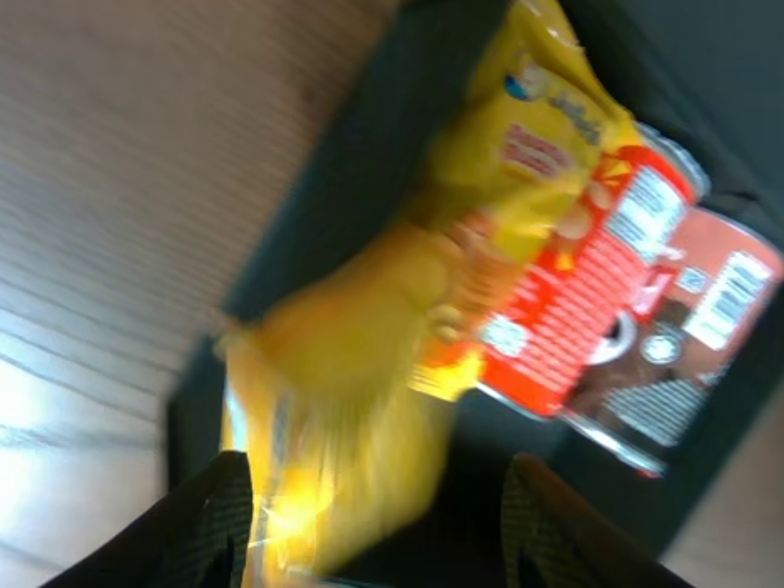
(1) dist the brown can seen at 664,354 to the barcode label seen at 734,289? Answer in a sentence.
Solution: Measured point to point, the brown can seen at 664,354 and the barcode label seen at 734,289 are 0.036 meters apart.
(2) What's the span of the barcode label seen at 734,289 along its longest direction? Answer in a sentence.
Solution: Measured end to end, the barcode label seen at 734,289 is approximately 0.037 meters.
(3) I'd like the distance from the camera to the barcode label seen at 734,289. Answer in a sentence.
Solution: From the viewpoint of this photo, the barcode label seen at 734,289 is 0.205 meters away.
